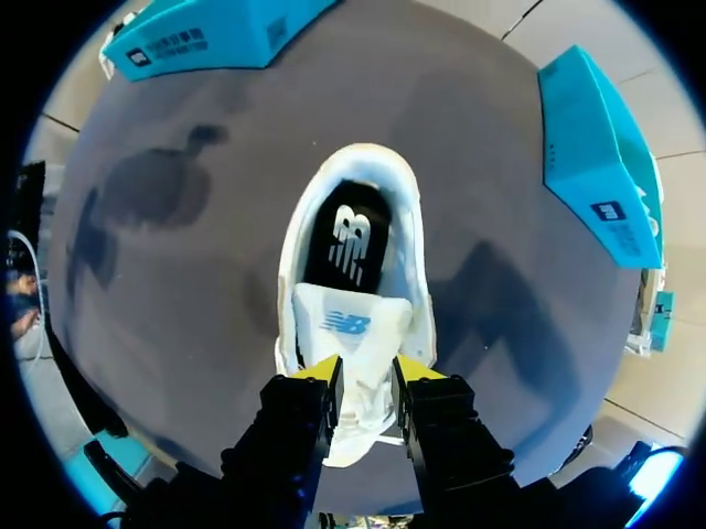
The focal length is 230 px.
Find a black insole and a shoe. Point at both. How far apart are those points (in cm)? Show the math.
Black insole: pixel (351, 225), depth ≈ 17.4 cm
Shoe: pixel (354, 300), depth ≈ 12.0 cm
Difference across the image ≈ 5.0 cm
Depth difference = 17.4 − 12.0 = 5.4 cm
Total distance = √(difference across the image² + depth difference²) = √(5.0² + 5.4²) = 7.4 cm
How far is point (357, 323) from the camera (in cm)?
12.0
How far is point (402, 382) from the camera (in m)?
0.087
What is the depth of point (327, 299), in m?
0.121
